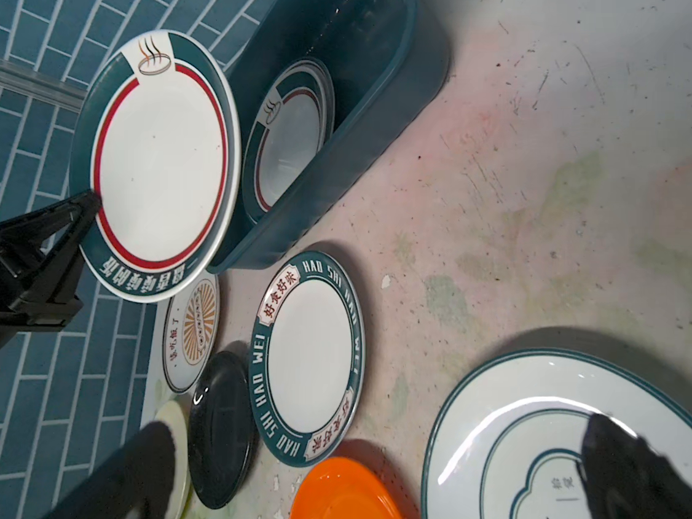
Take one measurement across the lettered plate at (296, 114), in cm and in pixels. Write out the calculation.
Actual size: about 19.8 cm
Opposite edges: (245, 212), (324, 66)
Apparent size = sqrt((324 - 245)^2 + (212 - 66)^2) = 166 px
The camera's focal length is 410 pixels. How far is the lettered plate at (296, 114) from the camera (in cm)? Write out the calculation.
Depth = focal length * actual size / apparent size = 410 * 19.8 / 166 = 48.9 cm
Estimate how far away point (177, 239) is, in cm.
29.5
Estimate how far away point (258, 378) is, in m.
0.447
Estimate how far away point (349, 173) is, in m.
0.398
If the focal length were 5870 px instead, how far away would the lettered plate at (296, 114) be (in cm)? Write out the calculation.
Depth = focal length * actual size / apparent size = 5870 * 19.8 / 166 = 700.2 cm
